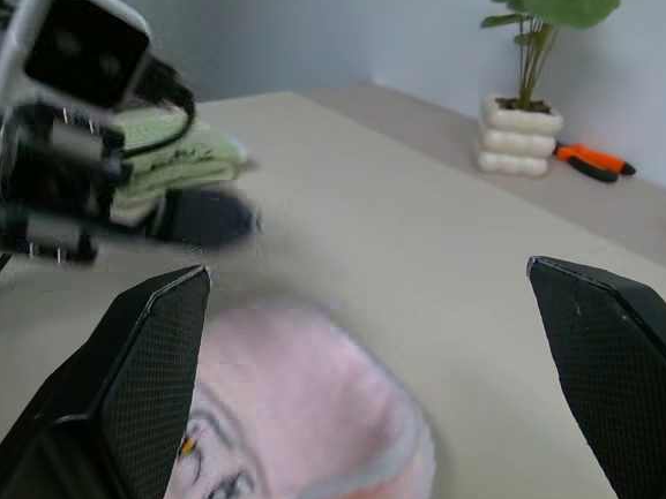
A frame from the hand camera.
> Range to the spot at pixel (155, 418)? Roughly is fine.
about 7 cm
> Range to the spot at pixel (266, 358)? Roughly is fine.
about 29 cm
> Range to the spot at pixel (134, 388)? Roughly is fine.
about 6 cm
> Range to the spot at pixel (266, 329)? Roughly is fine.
about 31 cm
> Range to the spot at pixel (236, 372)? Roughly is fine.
about 28 cm
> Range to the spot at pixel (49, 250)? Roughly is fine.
about 18 cm
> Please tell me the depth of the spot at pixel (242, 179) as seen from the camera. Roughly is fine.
about 51 cm
